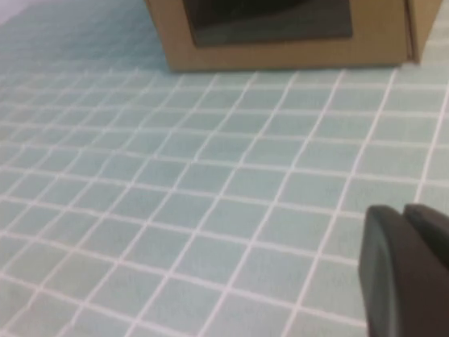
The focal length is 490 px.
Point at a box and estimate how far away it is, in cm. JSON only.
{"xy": [330, 8], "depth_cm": 43.7}
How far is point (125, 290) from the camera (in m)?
0.34
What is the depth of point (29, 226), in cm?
43.7
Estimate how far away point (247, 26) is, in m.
0.49
